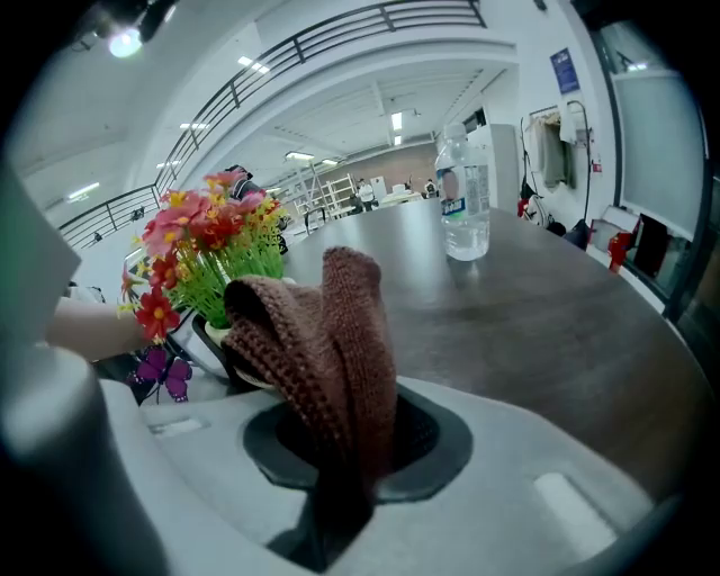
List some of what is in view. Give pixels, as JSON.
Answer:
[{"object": "cloth", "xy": [327, 338]}]

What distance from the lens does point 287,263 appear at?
54.0 centimetres

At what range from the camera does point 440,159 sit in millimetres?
195

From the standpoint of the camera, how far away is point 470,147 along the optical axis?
0.168 meters
